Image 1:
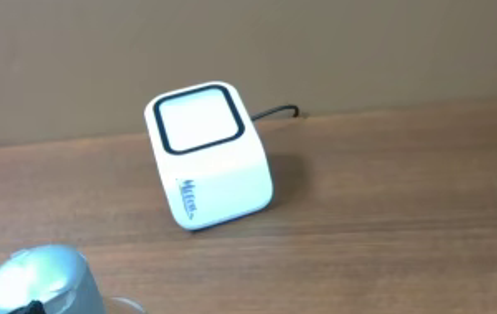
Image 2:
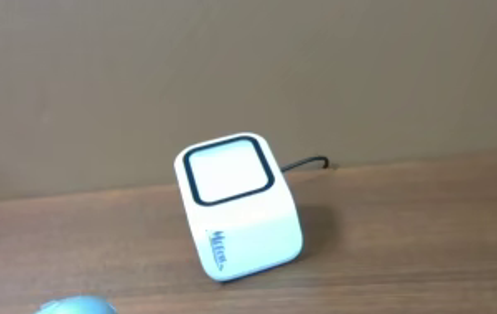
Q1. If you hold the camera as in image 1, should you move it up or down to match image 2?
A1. up

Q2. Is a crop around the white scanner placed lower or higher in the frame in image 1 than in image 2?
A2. higher

